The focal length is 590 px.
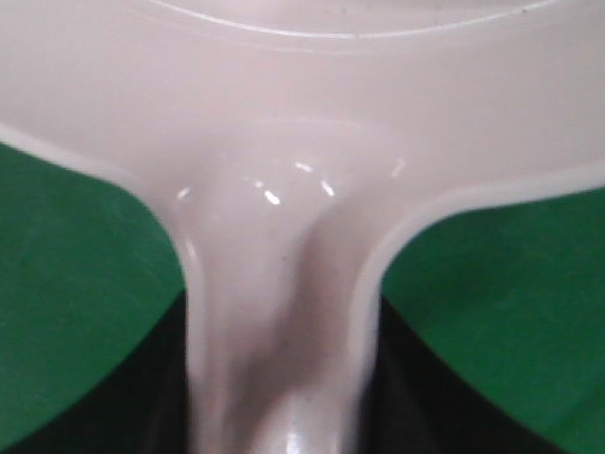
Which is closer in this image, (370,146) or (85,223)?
(370,146)

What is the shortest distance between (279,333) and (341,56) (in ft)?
0.18

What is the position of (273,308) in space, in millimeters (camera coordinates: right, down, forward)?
(-5, 13, 100)

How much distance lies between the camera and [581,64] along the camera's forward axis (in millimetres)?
108

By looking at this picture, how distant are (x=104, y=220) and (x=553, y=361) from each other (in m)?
0.15

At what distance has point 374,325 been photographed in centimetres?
9.8

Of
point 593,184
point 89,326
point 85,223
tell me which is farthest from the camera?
point 89,326

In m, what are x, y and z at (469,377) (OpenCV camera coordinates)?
(0.053, 0.048, 0.200)

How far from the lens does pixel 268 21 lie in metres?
0.12

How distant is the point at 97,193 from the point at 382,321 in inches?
4.93

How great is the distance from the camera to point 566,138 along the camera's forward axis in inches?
4.40

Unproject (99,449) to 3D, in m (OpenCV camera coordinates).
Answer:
(-0.022, 0.025, 0.068)

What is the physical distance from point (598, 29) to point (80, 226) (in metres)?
0.16

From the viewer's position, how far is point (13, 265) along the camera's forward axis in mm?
216

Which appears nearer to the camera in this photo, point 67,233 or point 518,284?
point 518,284

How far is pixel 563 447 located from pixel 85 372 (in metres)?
0.17

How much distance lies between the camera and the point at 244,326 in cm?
9.9

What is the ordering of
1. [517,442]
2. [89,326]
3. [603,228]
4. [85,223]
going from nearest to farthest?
[517,442]
[603,228]
[85,223]
[89,326]

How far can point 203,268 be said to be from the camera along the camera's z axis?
0.10 meters

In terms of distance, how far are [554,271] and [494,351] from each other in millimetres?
35

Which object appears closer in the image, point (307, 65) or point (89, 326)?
point (307, 65)

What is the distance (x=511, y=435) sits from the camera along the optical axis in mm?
70

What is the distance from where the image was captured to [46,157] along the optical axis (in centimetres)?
13.1
